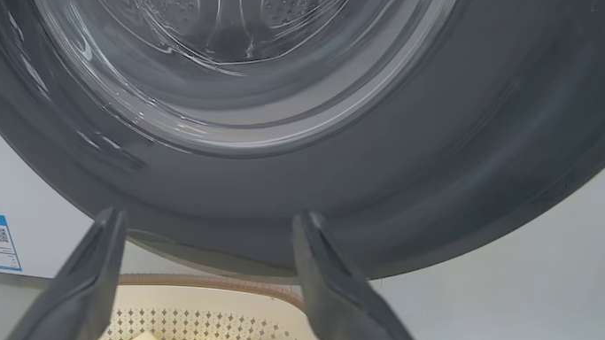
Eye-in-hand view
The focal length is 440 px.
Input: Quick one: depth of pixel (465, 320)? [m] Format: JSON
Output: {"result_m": 0.677}
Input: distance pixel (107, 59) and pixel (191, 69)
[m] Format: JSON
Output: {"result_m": 0.077}
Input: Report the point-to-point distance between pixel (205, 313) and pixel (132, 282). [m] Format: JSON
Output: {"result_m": 0.088}
